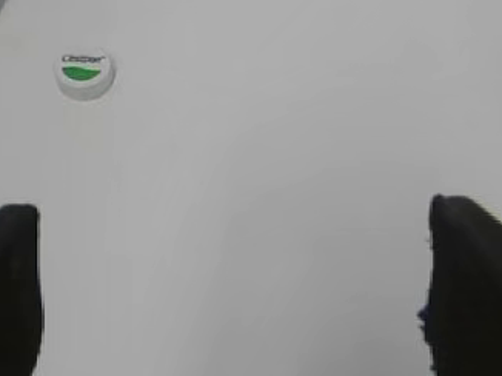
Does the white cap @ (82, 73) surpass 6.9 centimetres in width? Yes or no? No.
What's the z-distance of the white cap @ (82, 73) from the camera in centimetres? 41.1 centimetres.
